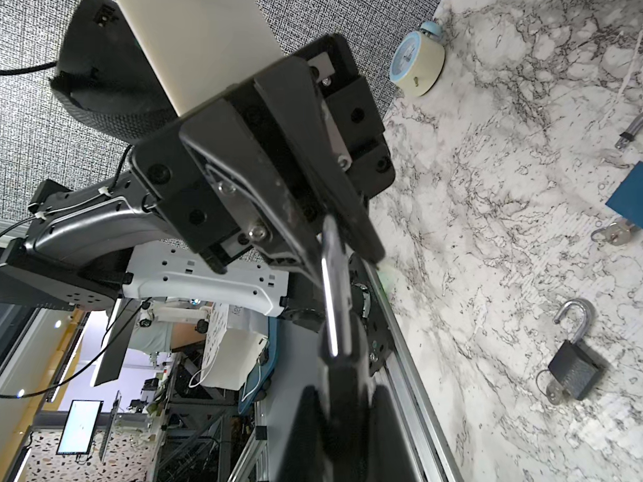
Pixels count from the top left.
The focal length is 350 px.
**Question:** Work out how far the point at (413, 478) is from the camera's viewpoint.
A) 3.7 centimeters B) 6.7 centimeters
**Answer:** B)

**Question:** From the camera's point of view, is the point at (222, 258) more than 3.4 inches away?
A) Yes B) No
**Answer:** A)

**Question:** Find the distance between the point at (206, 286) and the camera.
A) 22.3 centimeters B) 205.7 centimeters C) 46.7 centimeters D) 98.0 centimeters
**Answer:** C)

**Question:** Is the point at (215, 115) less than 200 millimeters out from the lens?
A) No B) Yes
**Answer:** B)

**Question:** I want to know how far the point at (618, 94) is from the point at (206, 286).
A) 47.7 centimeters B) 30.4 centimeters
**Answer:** A)

